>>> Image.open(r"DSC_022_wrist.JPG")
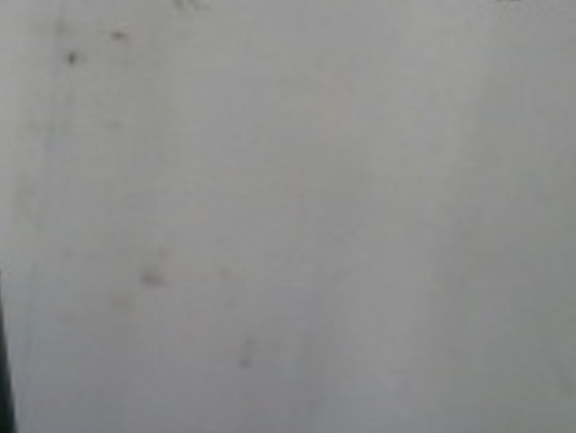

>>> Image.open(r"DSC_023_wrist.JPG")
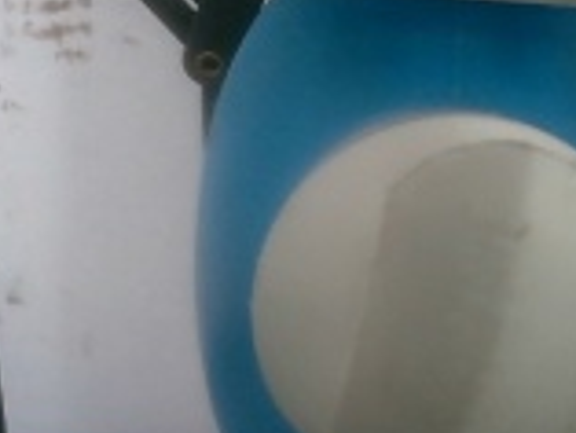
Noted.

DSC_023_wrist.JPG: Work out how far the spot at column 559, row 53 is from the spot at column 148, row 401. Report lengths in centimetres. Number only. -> 31.9
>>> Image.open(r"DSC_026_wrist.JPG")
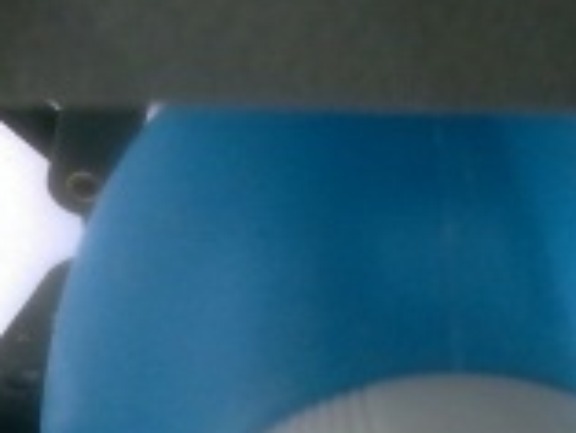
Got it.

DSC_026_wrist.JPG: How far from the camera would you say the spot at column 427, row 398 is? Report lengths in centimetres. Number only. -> 6.8
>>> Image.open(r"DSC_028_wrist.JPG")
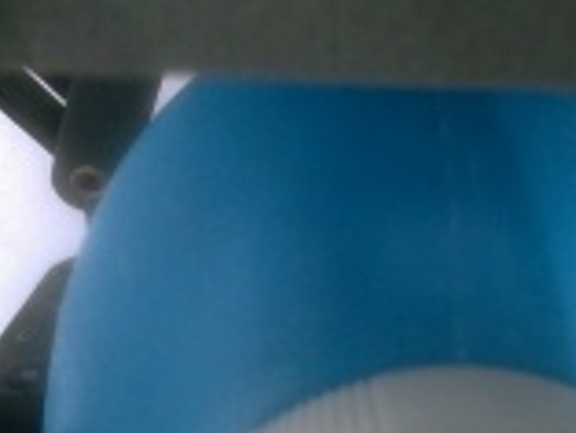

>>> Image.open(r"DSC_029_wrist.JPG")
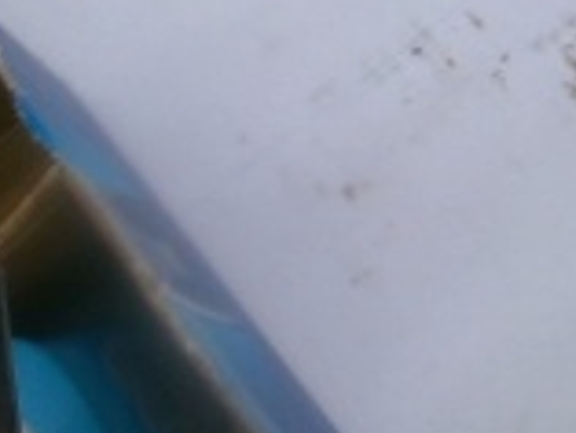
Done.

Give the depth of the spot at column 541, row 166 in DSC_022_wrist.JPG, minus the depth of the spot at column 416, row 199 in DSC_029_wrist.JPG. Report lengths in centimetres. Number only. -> -13.0
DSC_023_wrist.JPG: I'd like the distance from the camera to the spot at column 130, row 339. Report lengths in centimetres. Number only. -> 37.5
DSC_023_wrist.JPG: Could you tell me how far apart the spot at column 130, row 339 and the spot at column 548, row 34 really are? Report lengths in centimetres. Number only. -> 30.9
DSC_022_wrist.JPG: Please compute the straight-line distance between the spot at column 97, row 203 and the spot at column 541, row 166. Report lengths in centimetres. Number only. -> 14.4
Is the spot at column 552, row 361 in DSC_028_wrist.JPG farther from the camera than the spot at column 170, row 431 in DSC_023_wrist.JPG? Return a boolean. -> false
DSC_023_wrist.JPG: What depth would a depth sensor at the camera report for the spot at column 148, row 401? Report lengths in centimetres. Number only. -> 37.9
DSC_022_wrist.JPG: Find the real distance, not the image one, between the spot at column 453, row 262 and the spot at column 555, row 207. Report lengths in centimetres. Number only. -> 3.6
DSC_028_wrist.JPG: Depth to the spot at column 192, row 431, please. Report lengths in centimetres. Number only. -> 7.2
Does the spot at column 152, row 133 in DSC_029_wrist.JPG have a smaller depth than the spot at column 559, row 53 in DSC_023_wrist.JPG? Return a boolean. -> false
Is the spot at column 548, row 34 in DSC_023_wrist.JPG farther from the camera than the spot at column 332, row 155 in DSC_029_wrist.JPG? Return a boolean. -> false
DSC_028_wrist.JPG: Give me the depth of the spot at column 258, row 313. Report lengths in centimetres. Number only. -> 7.2
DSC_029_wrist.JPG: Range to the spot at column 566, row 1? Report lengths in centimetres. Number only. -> 39.2
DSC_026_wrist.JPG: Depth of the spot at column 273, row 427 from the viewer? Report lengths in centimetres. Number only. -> 7.1
